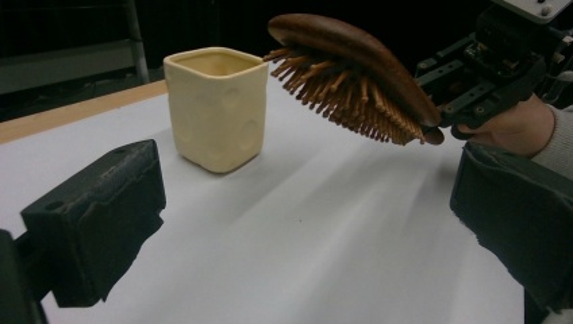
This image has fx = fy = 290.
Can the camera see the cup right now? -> yes
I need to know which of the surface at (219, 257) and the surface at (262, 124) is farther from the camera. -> The farther one is the surface at (262, 124).
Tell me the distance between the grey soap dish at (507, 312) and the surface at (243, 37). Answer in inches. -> I can't see the grey soap dish here.
